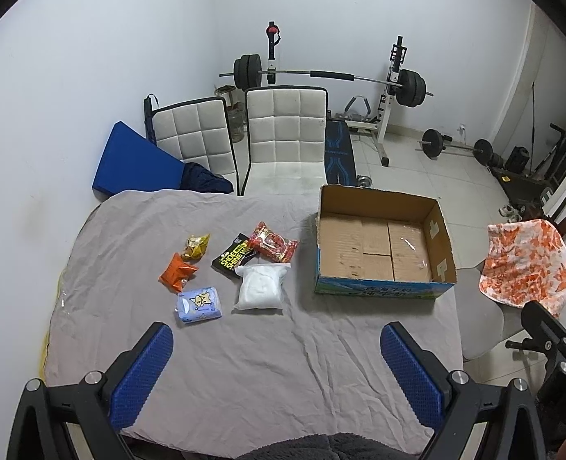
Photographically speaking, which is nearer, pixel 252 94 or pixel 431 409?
pixel 431 409

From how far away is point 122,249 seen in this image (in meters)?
0.64

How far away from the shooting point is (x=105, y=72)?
2.146 ft

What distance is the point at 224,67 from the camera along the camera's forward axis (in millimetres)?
1875

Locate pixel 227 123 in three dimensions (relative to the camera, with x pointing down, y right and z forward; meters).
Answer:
(-0.522, -0.265, 1.128)

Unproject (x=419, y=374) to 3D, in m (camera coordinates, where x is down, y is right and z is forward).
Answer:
(0.052, 0.051, 0.072)

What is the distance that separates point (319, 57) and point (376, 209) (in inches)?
71.17

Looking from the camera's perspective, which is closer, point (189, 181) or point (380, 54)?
point (189, 181)

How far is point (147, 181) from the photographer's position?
3.147ft

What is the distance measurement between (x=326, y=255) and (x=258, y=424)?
0.44m

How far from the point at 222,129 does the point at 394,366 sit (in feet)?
4.03

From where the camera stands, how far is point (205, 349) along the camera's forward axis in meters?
0.49

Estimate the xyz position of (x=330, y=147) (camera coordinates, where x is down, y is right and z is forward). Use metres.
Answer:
(-0.648, 0.368, 1.866)

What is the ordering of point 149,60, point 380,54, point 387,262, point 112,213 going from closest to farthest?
point 387,262, point 112,213, point 149,60, point 380,54

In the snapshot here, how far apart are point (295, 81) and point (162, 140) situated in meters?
1.41

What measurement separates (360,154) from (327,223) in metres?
1.67

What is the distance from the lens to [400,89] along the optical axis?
1642 millimetres

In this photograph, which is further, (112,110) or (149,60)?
(149,60)

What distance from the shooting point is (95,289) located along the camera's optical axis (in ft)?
1.85

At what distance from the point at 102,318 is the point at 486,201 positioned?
9.302 feet

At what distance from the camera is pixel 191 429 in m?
0.38

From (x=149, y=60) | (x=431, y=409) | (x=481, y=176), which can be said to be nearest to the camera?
(x=431, y=409)

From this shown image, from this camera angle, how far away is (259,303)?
0.53 metres
